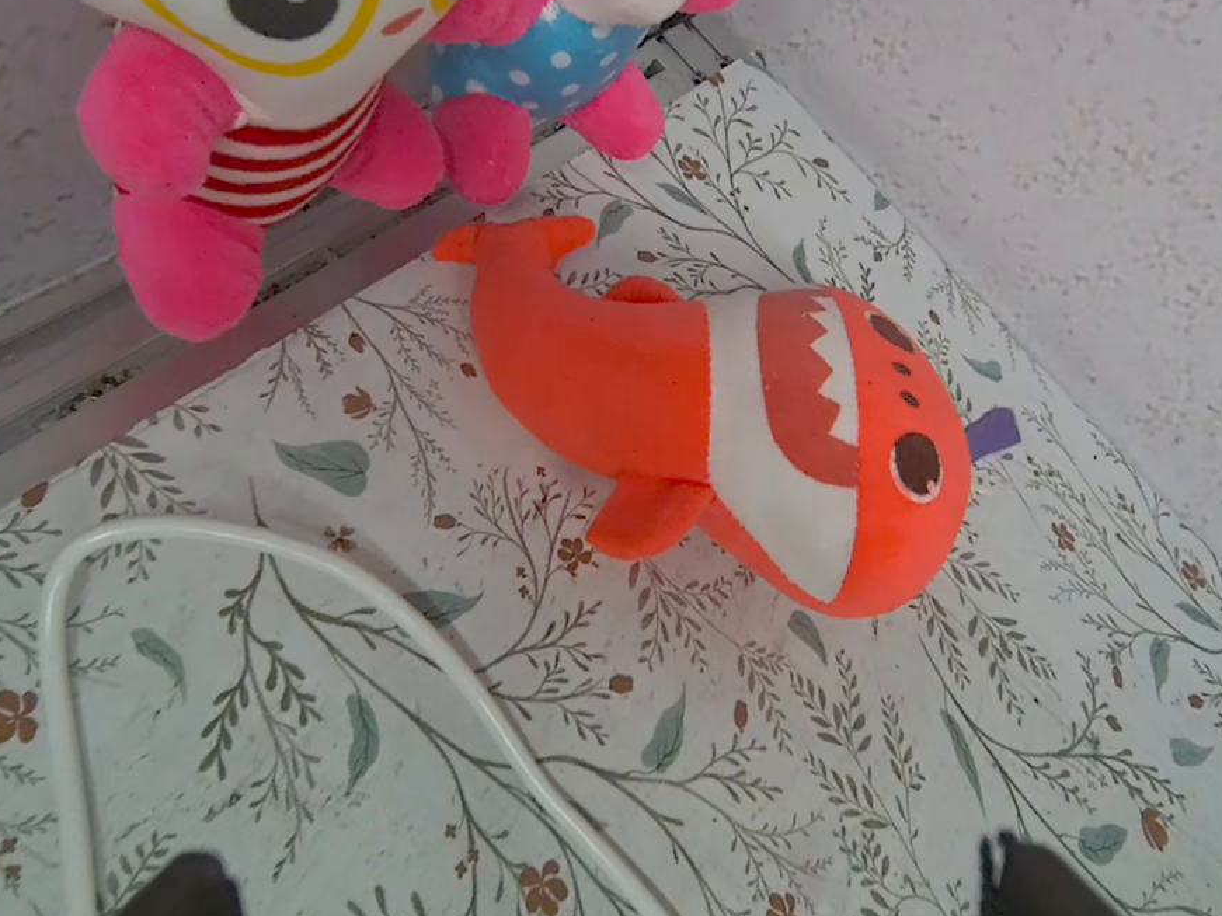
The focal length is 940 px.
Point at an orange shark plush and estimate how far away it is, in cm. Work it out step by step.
Location: (769, 427)
Edge pixels: (479, 355), (970, 491)
Size in pixels = √((970 - 479)² + (491 - 355)²) = 509 px
Physical size ≈ 18.0 cm
Distance = focal length × physical size / size in pixels = 940 × 18.0 / 509 = 33.2 cm
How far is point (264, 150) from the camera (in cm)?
24.4
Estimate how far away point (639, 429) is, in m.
0.32
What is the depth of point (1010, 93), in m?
0.48
